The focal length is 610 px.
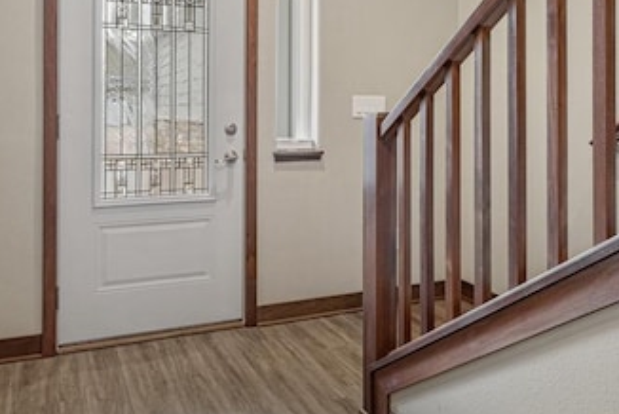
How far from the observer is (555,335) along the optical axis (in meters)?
1.59

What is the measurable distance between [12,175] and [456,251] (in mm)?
1965

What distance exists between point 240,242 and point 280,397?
93 centimetres

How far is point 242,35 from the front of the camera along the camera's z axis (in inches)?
122

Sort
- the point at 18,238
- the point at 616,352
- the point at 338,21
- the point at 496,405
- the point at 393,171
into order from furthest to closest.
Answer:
the point at 338,21, the point at 18,238, the point at 393,171, the point at 496,405, the point at 616,352

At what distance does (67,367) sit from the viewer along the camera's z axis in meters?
2.76

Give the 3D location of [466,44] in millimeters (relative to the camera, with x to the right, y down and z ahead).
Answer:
(461, -487, 1833)

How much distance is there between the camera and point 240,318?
3307 millimetres

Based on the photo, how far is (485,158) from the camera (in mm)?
1876

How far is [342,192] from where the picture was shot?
3516 millimetres

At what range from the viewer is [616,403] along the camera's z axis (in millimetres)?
1456

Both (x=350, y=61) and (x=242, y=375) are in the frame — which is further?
(x=350, y=61)

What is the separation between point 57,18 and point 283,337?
6.27ft

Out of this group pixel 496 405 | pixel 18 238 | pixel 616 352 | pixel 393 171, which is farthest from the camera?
pixel 18 238

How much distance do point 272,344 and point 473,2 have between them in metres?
2.25

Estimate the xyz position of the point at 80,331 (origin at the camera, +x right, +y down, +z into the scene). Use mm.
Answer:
(-1101, 589, 2936)

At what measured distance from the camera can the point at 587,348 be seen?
4.96 ft

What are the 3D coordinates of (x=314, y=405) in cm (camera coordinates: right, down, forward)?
(1, 77, 253)

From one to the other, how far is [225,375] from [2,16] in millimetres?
1880

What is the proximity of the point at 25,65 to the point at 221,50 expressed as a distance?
3.12ft

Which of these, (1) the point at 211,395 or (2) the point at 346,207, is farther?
(2) the point at 346,207

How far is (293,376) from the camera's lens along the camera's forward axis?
2.77 m

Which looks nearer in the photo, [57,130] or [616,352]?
[616,352]
